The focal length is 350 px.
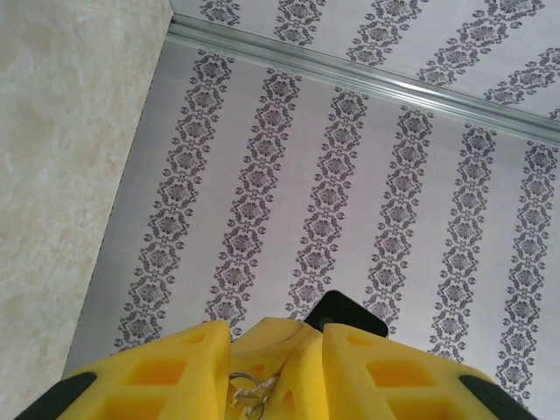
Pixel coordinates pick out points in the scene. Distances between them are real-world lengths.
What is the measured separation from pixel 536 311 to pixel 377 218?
356mm

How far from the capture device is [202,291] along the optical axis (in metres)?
0.59

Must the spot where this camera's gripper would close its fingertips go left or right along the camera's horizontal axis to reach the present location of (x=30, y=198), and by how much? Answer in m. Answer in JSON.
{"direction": "left", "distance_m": 0.229}

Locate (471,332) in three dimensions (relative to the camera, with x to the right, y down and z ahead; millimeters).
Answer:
(364, 222, 629)

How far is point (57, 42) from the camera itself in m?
0.30

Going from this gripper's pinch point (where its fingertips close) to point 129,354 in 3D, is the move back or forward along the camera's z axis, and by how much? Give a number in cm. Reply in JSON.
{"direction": "back", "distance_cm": 2.3}

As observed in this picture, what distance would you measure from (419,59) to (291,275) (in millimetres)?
433

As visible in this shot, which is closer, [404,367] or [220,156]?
[404,367]

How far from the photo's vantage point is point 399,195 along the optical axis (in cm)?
64.8

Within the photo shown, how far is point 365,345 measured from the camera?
0.08m

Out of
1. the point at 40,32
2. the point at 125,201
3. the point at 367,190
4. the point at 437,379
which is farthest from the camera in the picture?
the point at 367,190

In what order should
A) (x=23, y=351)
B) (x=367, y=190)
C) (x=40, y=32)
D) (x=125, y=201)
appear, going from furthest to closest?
(x=367, y=190), (x=125, y=201), (x=23, y=351), (x=40, y=32)

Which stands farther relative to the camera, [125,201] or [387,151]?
[387,151]

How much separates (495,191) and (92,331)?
778mm

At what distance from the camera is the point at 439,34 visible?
1.716ft

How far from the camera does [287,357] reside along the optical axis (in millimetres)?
95

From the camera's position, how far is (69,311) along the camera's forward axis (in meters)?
0.46

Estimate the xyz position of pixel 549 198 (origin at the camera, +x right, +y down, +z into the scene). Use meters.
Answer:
(0.547, -0.029, 0.677)

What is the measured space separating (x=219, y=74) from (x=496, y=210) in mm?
592

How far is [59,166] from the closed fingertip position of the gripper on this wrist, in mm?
353

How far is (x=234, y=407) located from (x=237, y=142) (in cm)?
56.5

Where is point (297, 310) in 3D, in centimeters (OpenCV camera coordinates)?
(4.2, 17.1, 60.4)

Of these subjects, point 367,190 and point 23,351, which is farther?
point 367,190

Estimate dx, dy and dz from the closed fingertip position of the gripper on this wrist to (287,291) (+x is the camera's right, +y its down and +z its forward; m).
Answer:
(0.023, 0.104, 0.512)

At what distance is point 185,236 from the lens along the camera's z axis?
0.60 meters

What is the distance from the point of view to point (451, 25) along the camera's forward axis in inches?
19.73

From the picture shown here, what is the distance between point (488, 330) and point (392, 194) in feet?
1.01
